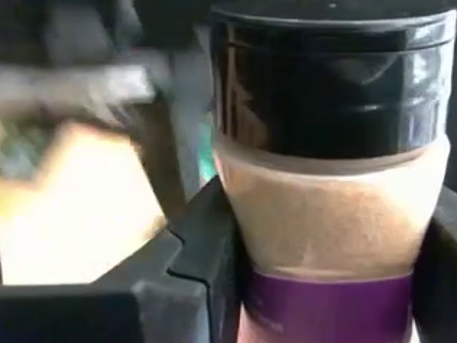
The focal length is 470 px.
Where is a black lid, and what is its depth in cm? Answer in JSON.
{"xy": [331, 70], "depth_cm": 6.9}
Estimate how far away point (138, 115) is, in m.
0.220
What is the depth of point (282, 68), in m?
0.071
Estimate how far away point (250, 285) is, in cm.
8.4
